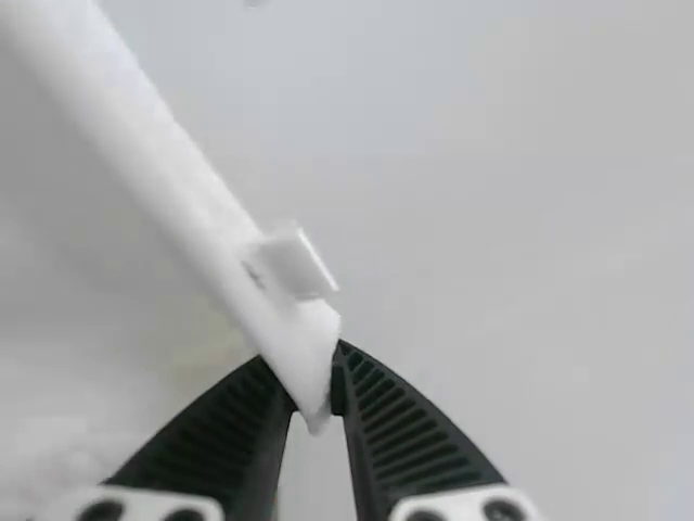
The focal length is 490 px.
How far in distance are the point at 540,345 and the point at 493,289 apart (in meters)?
0.064

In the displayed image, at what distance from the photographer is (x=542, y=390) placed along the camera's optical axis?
40.5cm

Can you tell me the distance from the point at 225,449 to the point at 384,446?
29 mm

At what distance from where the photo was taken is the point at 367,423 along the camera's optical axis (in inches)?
3.81

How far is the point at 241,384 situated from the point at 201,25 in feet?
0.939

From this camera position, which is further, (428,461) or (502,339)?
(502,339)

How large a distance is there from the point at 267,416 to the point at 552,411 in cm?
37.2

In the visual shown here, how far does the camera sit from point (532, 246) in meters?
0.378

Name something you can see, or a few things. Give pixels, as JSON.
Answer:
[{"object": "small label", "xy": [288, 262]}]

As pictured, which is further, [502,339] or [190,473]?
[502,339]

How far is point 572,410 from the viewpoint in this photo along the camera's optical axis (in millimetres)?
412

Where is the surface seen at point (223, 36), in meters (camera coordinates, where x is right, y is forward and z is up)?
(-0.087, 0.319, 0.146)

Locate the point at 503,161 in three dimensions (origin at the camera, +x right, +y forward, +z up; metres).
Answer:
(0.108, 0.361, 0.074)

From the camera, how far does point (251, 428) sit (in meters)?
0.095

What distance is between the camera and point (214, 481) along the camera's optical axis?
0.081 m

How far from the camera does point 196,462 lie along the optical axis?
0.275 feet

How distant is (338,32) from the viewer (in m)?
0.328
